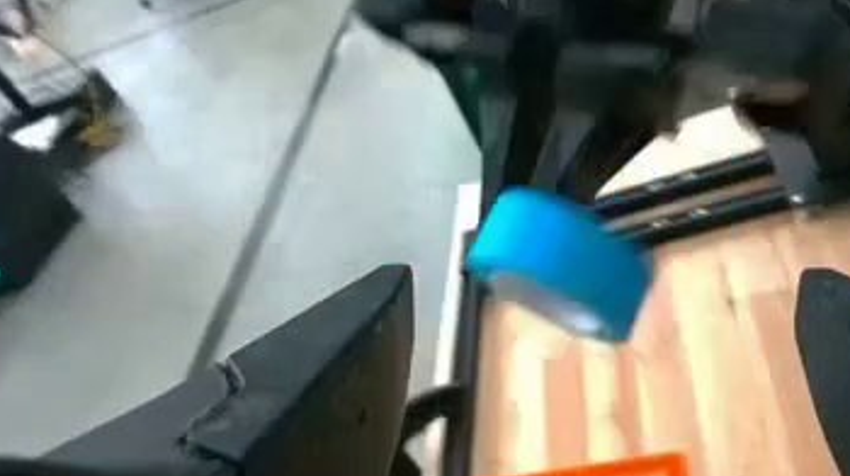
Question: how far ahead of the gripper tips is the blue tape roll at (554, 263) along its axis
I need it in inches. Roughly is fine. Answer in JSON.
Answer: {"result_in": 5}

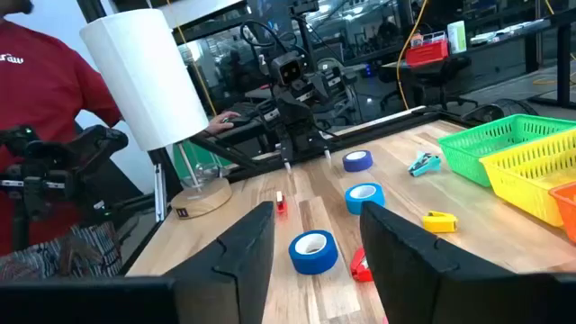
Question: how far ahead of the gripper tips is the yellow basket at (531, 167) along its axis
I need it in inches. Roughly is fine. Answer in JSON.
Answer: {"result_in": 11}

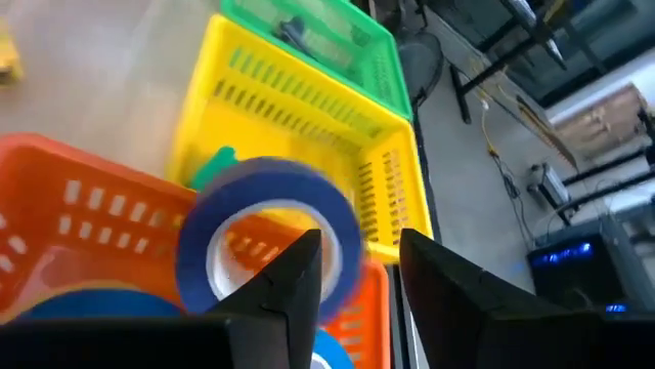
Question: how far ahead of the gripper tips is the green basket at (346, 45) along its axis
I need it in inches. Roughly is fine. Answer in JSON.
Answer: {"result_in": 10}

